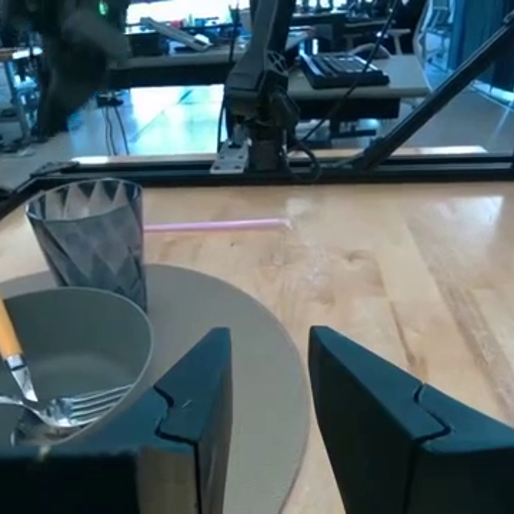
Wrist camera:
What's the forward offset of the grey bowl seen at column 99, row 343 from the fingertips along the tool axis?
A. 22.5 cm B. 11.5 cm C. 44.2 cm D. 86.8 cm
A
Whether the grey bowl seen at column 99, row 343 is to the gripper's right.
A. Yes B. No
B
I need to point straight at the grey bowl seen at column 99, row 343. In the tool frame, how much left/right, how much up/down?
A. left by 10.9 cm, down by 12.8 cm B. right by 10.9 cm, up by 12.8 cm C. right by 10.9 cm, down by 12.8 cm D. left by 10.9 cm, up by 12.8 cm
A
